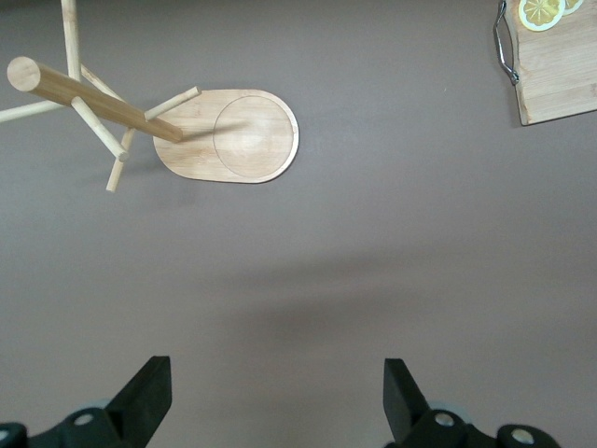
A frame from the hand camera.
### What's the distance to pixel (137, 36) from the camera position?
20.9 inches.

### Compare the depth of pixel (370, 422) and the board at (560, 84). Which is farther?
Pixel (370, 422).

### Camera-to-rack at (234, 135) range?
21.0 inches.

